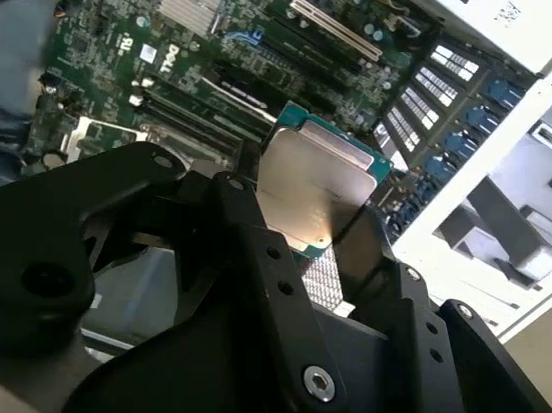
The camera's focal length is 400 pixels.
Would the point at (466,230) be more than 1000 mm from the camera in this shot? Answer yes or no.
No.
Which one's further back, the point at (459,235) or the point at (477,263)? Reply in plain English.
Out of the point at (459,235) and the point at (477,263), the one further from the camera is the point at (477,263).
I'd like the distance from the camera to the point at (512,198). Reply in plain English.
Along the camera's viewing axis, the point at (512,198) is 433 mm out.
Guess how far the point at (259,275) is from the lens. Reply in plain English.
The point at (259,275) has a depth from the camera of 77 mm.
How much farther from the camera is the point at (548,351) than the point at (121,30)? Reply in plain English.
The front-to-back separation from the point at (121,30) back to the point at (548,351) is 1537 mm.
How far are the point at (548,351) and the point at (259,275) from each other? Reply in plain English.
The estimated distance from the point at (259,275) to the point at (548,351) is 2354 mm.
